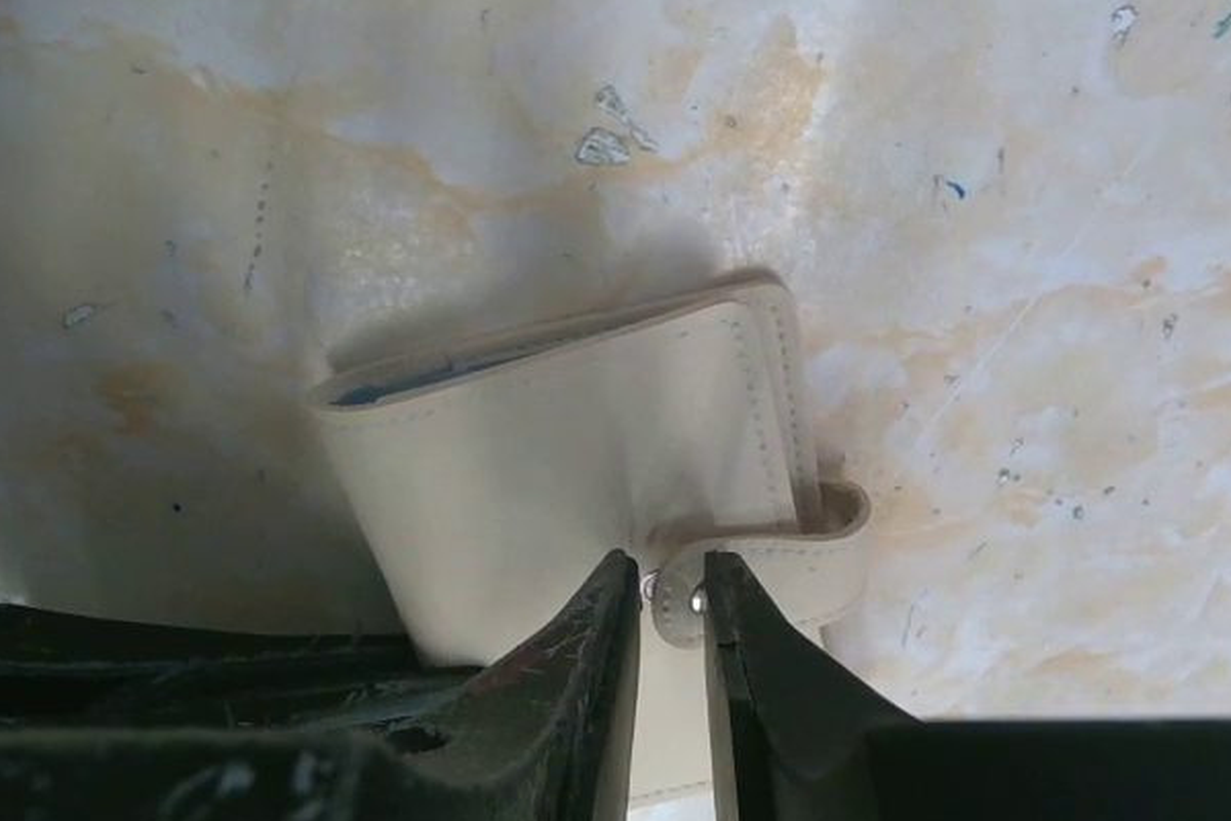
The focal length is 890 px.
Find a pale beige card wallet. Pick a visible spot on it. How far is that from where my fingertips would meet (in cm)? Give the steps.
Where the fingertips would meet: at (674, 566), depth ≈ 14.9 cm
Pale beige card wallet: at (542, 446), depth ≈ 14.3 cm
Ahead = object depth - fingertip depth = 14.3 - 14.9 = -0.6 cm
Right of the fingertips ≈ -2.1 cm
Down from the fingertips ≈ -2.0 cm
Distance = √(ahead² + right² + down²) = √((-0.6)² + (-2.1)² + (-2.0)²) = 3.0 cm
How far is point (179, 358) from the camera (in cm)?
14.3
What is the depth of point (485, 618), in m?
0.157
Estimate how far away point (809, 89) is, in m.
0.137
